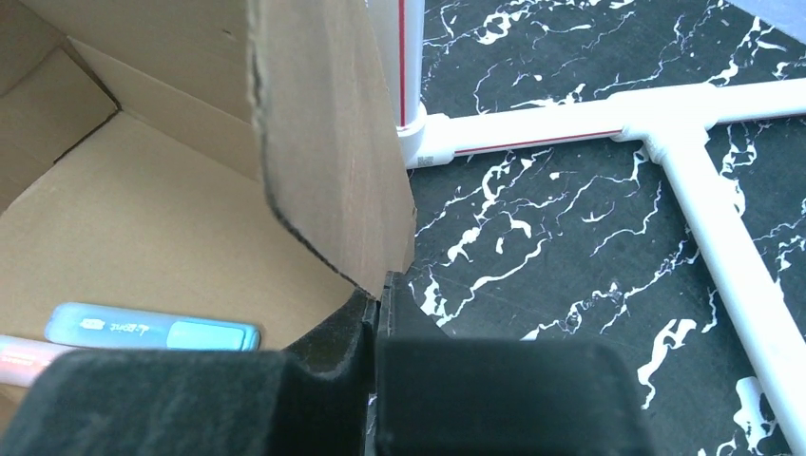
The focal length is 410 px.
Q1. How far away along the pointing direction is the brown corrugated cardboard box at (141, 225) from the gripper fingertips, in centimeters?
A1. 9.7

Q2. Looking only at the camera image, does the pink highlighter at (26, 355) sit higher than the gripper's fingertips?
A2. no

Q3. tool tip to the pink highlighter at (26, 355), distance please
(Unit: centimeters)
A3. 21.4

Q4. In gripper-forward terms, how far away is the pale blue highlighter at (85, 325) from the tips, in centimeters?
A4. 2.7

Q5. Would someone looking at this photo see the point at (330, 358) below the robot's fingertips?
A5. yes

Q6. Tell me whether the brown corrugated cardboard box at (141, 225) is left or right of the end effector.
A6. left

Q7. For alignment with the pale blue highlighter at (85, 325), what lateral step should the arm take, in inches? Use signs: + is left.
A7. 6.7

